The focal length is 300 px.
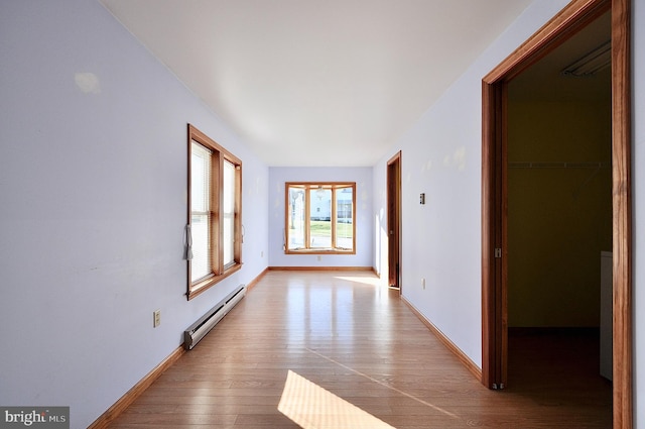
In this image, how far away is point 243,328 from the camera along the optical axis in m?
3.35

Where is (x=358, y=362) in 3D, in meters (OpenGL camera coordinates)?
(0.31, -1.27, -2.56)

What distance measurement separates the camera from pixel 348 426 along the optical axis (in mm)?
1800

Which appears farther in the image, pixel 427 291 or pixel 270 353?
pixel 427 291

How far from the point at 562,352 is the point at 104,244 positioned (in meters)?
3.82

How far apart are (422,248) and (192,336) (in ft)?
8.68

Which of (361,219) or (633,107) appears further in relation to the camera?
(361,219)

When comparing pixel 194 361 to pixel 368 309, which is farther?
pixel 368 309

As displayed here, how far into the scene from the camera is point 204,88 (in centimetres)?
284

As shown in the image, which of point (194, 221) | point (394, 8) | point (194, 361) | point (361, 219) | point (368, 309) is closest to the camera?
point (394, 8)

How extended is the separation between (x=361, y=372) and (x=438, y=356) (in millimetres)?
773

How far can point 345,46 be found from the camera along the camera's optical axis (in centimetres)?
212

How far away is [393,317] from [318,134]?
271 cm

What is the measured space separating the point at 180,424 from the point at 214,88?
8.74ft

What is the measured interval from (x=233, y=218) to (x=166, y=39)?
2.90 m

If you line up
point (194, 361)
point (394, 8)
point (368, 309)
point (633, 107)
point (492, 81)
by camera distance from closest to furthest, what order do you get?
point (633, 107) < point (394, 8) < point (492, 81) < point (194, 361) < point (368, 309)

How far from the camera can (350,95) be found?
297 centimetres

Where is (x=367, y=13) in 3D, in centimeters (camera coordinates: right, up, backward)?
(27, 119, -177)

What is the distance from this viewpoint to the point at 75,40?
1563 mm

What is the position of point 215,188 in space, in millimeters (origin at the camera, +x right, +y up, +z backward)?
(-1348, 329, -3758)

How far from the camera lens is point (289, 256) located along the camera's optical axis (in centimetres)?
713

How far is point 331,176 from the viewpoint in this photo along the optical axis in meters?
7.20

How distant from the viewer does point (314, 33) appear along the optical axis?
197 centimetres
